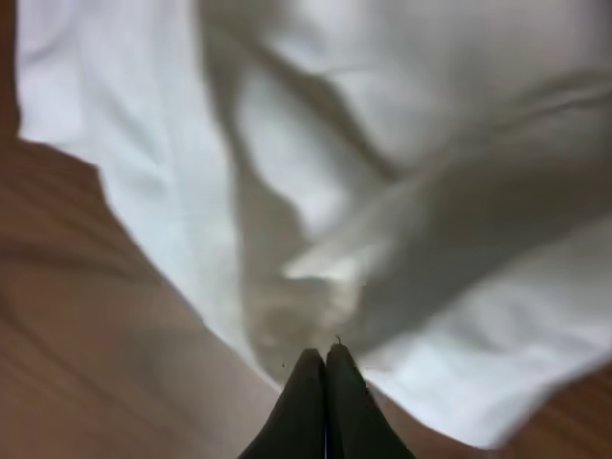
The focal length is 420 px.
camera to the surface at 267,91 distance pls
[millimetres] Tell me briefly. Roughly 137 mm.
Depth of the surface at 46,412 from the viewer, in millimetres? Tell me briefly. The camera is 221 mm from the surface at 46,412.
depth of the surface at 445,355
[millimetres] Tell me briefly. It's roughly 142 mm from the lens.
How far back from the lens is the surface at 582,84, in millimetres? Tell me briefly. Depth: 127 mm.
